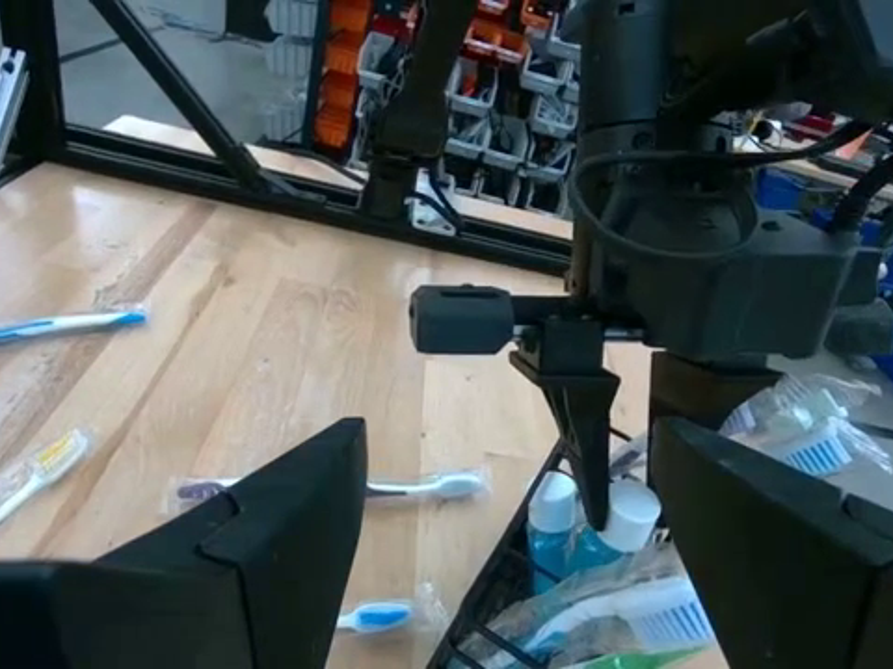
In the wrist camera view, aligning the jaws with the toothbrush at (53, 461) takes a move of 23.2 centimetres to the left and 12.6 centimetres down.
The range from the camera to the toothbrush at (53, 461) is 33.1 centimetres.
